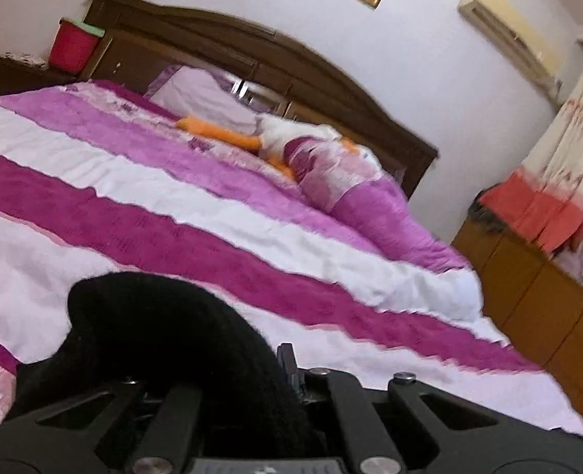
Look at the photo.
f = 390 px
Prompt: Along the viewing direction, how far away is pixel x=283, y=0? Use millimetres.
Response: 1814 mm.

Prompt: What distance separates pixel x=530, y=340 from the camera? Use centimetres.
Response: 163.7 cm.

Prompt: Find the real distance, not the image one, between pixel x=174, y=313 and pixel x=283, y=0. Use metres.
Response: 2.154 m.

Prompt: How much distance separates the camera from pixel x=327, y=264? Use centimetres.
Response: 71.5 cm.

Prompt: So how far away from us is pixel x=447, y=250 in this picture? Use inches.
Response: 41.8 in.

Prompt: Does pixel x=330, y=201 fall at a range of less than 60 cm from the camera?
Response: No.

